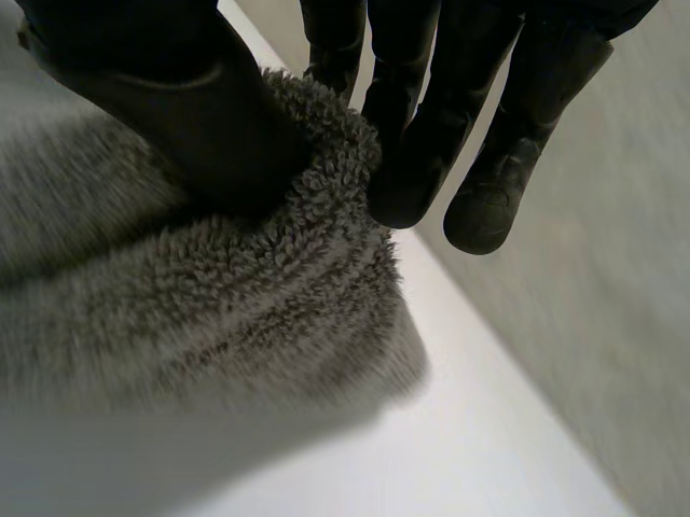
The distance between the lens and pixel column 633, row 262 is 21.0 in.
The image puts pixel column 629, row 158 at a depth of 20.9 in.
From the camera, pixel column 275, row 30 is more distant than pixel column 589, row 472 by 9.9 in.
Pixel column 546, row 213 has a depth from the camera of 22.9 in.
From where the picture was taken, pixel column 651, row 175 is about 20.5 in away.
